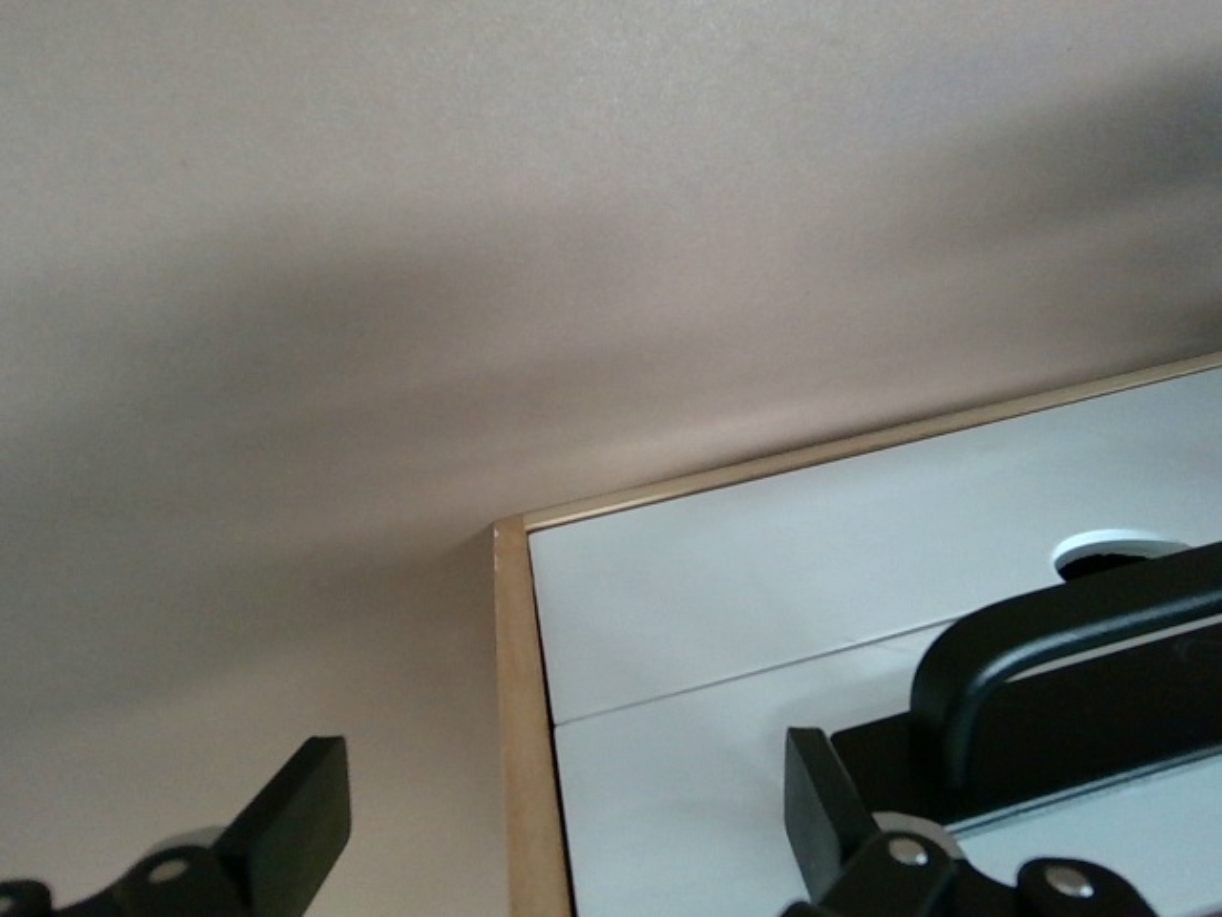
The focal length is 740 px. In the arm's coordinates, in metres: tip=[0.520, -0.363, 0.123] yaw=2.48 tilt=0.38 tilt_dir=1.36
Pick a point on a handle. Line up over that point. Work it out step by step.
Handle: at (1068, 652)
Going straight down, the gripper lands at: (529, 497)
Gap right in the picture ≈ 0.094 m
Gap up in the picture ≈ 0.032 m (measured in the arm's xy plane; from this camera angle, the point appears below the landing spot)
Picture right, in the arm's axes = (cos(yaw), sin(yaw)) = (cos(2.48), sin(2.48)) = (-0.789, 0.614)
Picture up, in the arm's axes = (-sin(yaw), cos(yaw)) = (-0.614, -0.789)
Move = gap right × picture right + gap up × picture up = 0.094 × (-0.789, 0.614) + 0.032 × (-0.614, -0.789) = (-0.094, 0.032) m
Goal = tip + move = (0.520, -0.363) + (-0.094, 0.032) = (0.426, -0.331) m
Distance to move = √((-0.094)² + 0.032²) = 0.099 m
Lined up to begin with (within 0.02 m)? 0.099 ≥ 0.02, so no
